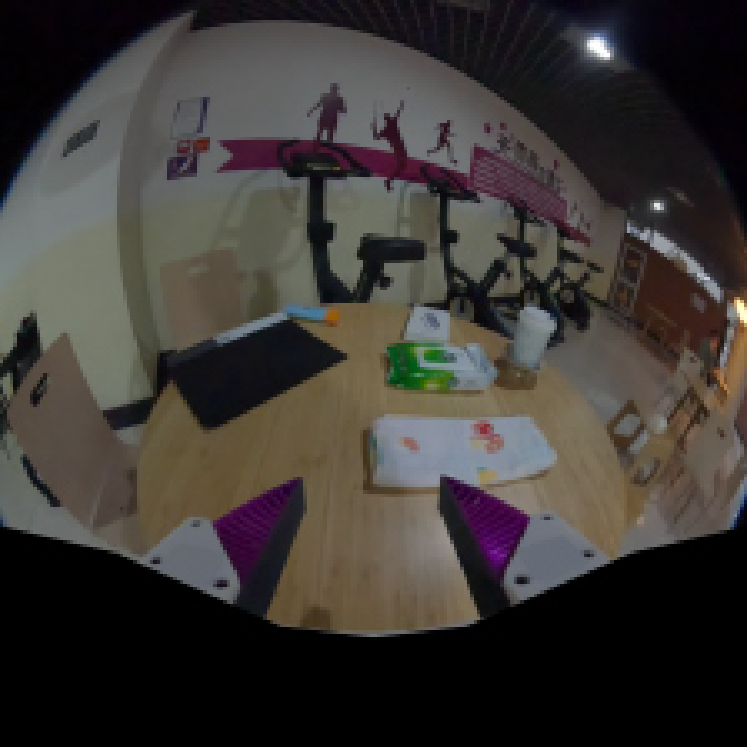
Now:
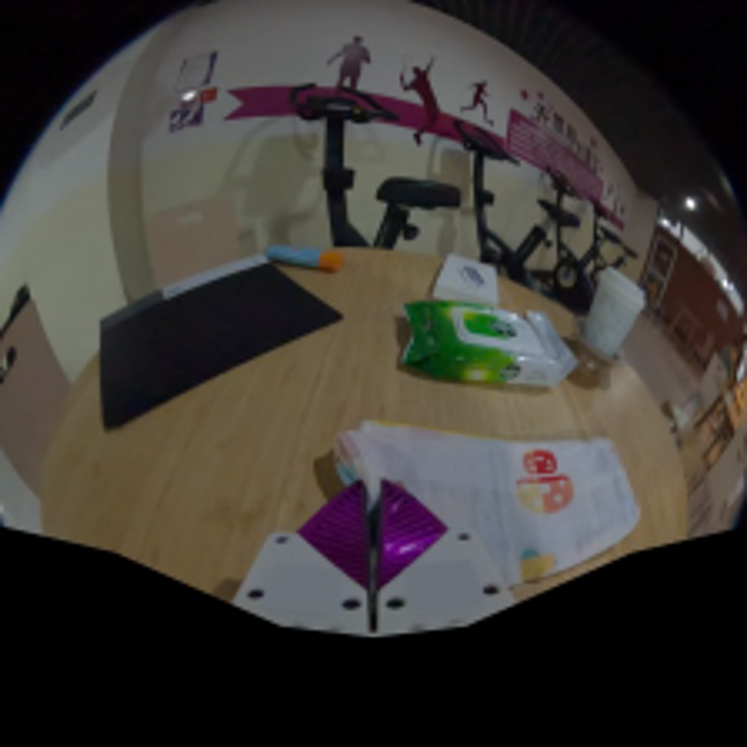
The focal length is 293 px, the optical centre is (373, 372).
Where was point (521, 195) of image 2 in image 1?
[485, 228]
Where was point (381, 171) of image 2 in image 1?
[358, 224]
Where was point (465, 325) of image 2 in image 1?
[423, 357]
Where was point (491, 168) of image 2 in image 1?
[456, 207]
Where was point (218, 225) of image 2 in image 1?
[222, 276]
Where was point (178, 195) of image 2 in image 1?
[176, 242]
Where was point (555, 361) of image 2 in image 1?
[482, 374]
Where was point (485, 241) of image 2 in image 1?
[451, 278]
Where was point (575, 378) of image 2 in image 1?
[503, 384]
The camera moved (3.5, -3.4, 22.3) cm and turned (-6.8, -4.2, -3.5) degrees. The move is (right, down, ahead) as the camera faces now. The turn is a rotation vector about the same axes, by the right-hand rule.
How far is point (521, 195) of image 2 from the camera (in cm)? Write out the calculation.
In image 1: (485, 228)
Lens distortion: too large to triangulate
Depth by eye: about 223.2 cm
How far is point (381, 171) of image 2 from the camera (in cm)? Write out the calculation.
In image 1: (358, 224)
Lens distortion: too large to triangulate
Depth by eye: about 165.6 cm
